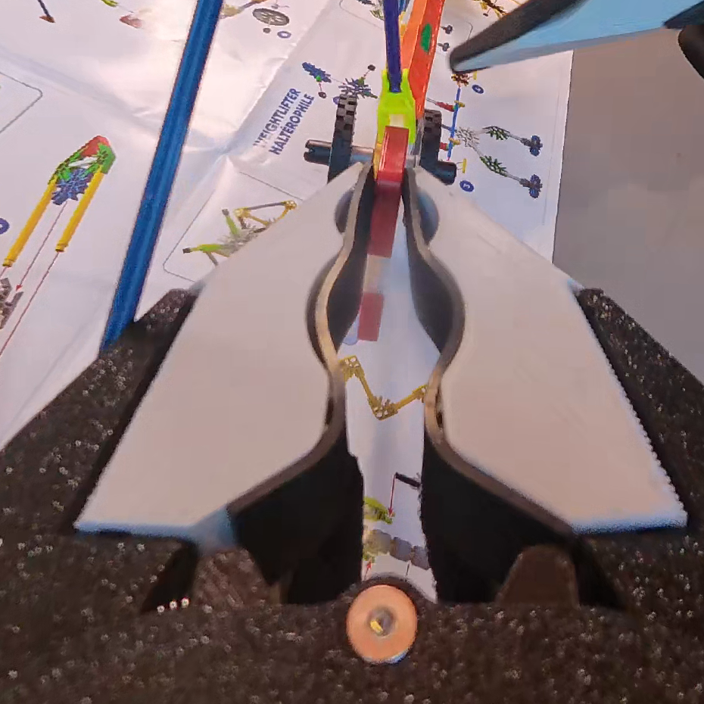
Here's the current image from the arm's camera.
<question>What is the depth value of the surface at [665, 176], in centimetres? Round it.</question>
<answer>31 cm</answer>
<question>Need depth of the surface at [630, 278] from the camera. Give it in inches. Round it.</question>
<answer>10 in</answer>
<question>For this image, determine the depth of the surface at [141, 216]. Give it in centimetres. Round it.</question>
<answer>11 cm</answer>
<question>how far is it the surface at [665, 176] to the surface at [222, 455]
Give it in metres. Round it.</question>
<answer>0.32 m</answer>
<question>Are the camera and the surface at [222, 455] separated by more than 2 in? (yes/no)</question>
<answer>Yes</answer>
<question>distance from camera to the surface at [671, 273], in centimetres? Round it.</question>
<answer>27 cm</answer>
